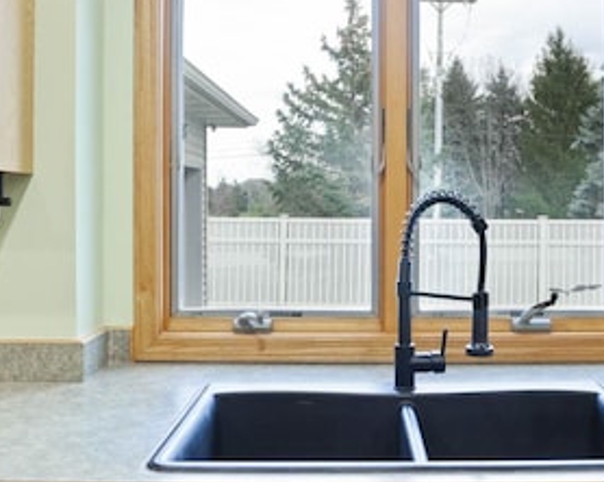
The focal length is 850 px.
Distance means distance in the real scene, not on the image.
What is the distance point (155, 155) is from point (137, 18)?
13.2 inches

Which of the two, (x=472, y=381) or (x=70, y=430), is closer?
(x=70, y=430)

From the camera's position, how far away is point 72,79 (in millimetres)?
1971

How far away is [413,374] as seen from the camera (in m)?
1.83

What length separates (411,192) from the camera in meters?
2.09

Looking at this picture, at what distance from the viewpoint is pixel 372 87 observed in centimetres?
212

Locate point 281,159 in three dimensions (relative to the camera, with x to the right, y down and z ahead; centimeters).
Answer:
(-5, -21, 218)

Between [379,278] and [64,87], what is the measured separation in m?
0.85

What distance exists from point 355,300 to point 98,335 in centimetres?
62

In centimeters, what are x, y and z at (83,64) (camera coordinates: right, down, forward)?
(-49, -41, 201)

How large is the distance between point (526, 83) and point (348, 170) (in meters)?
0.51

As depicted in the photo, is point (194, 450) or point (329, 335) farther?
point (329, 335)

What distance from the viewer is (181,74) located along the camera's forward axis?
2202 mm

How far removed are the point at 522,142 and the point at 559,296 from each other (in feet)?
1.32

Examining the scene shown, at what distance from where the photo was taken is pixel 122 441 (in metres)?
1.53

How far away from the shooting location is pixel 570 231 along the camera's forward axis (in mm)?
2089

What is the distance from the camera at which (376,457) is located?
1.82 metres

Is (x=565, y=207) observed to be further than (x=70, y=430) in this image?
Yes

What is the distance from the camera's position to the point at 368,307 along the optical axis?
2155mm

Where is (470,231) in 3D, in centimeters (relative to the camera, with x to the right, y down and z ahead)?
(43, -3, 211)

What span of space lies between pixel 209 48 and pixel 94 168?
1.36 feet
